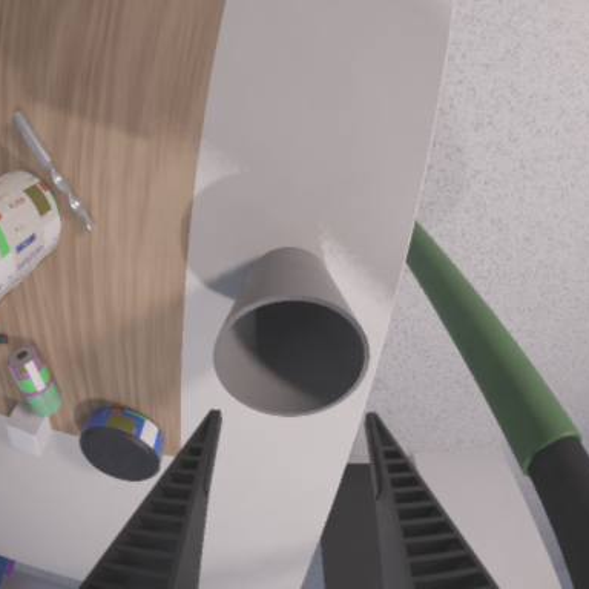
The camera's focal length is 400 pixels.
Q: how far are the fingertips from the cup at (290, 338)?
15.0cm

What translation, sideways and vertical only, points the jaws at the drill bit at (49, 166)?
left by 16.8cm / up by 6.5cm

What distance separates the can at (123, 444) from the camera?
32.2cm

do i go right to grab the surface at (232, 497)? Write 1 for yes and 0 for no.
0

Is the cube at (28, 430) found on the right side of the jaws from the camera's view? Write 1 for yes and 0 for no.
0

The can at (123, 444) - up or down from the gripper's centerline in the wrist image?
down

